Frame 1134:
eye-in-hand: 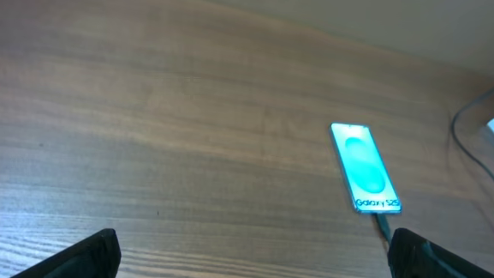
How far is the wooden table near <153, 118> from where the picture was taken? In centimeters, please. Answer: Around 35.9 centimeters.
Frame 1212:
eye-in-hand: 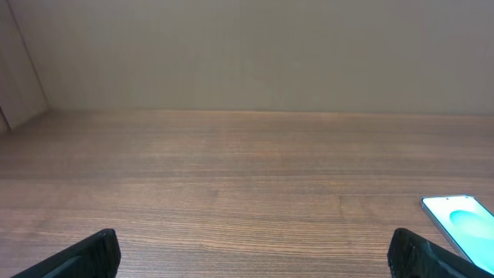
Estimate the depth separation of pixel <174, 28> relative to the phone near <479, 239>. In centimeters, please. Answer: Around 28.7 centimeters.
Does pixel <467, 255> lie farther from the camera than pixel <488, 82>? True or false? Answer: False.
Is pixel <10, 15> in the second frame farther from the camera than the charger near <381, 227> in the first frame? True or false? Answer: True.
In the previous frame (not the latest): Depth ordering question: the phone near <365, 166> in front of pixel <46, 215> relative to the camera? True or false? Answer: False.
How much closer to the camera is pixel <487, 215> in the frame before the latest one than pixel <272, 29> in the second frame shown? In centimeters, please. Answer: 16.5 centimeters.
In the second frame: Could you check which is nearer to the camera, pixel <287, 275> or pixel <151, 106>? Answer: Pixel <287, 275>.
